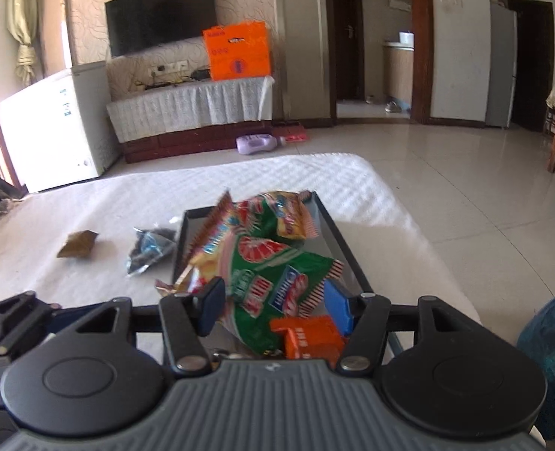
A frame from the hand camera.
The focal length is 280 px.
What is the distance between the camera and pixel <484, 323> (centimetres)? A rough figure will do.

around 65 centimetres

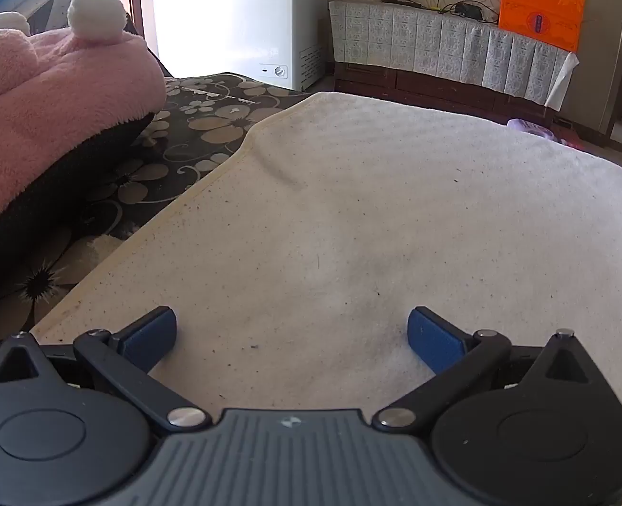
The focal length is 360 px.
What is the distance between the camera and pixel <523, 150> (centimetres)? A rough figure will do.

around 31 centimetres

